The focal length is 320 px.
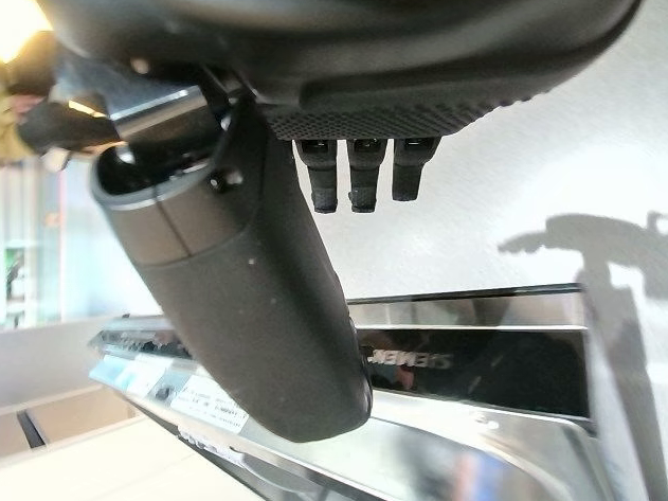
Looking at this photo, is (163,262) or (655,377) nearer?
(163,262)

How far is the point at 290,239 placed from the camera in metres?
0.058

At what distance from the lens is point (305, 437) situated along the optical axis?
0.081 metres

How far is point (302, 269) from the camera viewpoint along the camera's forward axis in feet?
0.199

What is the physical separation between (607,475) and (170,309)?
0.120 m

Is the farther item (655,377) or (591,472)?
(655,377)

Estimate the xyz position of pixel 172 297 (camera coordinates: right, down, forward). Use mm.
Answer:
(-29, 8, 57)

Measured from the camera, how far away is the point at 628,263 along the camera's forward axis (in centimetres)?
14.8

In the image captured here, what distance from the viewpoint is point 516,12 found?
1.79 inches

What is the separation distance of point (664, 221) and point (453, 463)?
142 mm

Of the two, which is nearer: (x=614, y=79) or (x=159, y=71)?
(x=159, y=71)

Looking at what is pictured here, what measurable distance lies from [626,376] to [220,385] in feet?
0.605

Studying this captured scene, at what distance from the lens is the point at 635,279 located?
14.7 cm

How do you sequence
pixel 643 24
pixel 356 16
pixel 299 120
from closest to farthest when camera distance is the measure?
pixel 356 16 → pixel 299 120 → pixel 643 24

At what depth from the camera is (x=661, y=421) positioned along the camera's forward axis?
0.463 ft

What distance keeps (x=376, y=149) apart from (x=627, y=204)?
0.121m

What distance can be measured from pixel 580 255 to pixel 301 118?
16.3 cm

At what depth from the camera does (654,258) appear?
14.2 centimetres

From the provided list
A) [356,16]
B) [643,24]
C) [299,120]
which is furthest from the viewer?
[643,24]

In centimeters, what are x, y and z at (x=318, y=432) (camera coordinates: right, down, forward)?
(-0.4, 4.7, 8.0)

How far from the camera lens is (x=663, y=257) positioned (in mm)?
140

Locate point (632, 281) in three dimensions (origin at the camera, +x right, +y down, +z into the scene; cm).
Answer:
(13.8, 1.4, 14.7)
